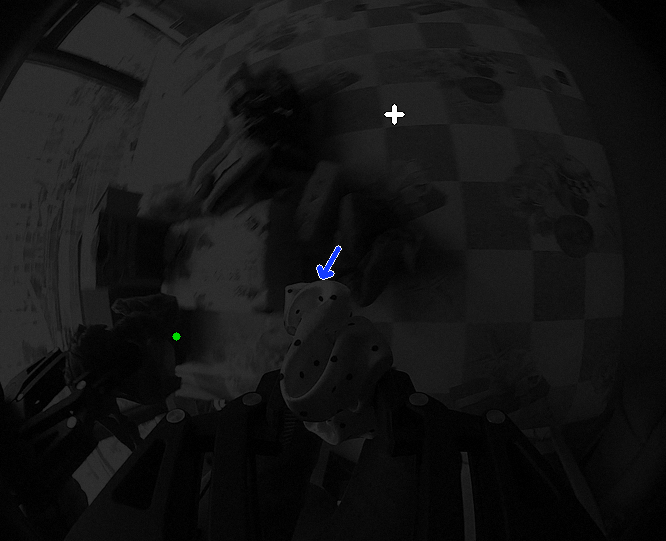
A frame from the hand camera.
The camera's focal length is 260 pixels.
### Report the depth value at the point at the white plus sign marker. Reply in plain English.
It's about 21.0 cm away.

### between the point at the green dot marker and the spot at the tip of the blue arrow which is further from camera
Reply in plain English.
The point at the green dot marker is further away.

